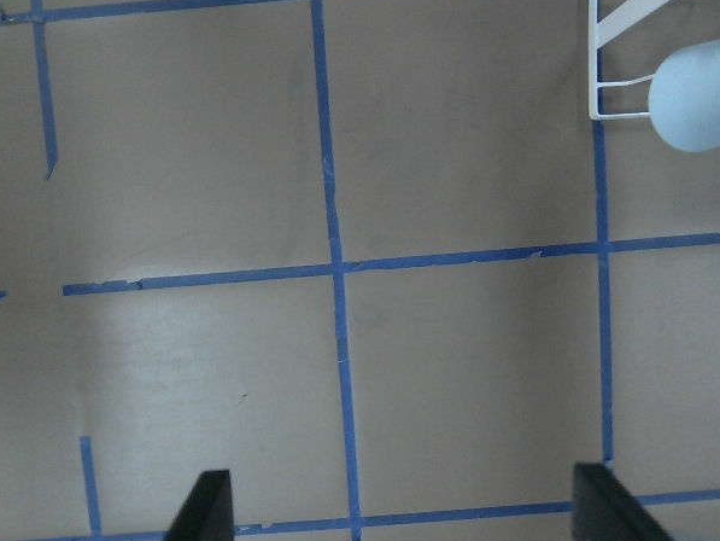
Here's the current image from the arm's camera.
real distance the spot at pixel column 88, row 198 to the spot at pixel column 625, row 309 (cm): 49.1
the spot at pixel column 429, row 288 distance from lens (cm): 50.6
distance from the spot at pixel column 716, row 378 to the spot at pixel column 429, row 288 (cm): 27.7
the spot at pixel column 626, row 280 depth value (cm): 50.4
